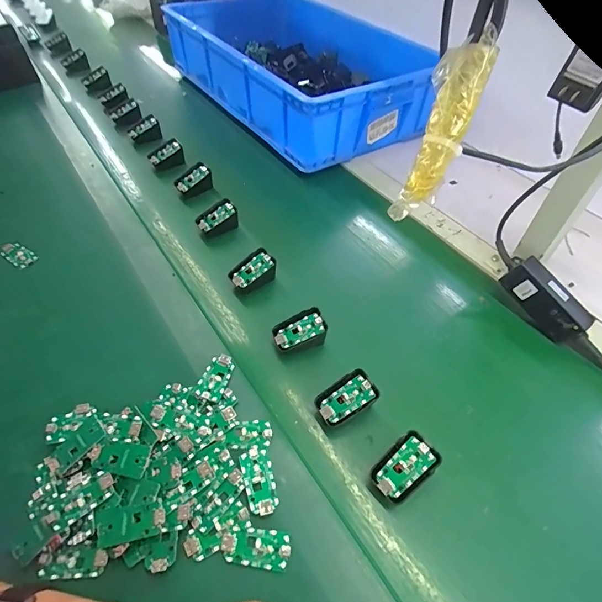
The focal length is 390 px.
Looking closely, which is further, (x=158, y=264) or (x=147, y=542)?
(x=158, y=264)

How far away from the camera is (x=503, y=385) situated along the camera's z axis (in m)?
0.503

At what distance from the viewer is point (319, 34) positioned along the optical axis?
42.56 inches

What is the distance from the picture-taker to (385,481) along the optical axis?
15.69 inches

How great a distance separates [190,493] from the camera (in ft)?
1.292

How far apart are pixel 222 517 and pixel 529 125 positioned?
958 millimetres

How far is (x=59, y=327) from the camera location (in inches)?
24.74

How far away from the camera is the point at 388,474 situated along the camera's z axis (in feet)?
1.322

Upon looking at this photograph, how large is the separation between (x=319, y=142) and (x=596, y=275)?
0.514 m

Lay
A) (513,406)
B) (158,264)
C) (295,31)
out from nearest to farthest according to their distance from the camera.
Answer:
(513,406) < (158,264) < (295,31)

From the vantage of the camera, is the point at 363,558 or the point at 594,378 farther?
the point at 594,378

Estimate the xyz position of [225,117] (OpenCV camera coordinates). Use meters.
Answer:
(-0.183, -0.445, 0.951)

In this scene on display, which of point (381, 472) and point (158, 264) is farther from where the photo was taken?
point (158, 264)

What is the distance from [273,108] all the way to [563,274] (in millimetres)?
584

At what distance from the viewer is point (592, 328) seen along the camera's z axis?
0.521m

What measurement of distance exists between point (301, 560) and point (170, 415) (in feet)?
0.650

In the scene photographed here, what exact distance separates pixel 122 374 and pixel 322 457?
42.7 cm

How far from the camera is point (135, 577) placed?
359mm

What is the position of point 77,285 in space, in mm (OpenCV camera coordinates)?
(-362, -26, 635)

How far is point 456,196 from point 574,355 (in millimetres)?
385

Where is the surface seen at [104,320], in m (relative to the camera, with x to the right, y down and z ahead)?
(-0.330, 0.033, 0.656)

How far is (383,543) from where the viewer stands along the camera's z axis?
1.251ft

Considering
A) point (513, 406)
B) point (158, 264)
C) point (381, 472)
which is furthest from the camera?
point (158, 264)
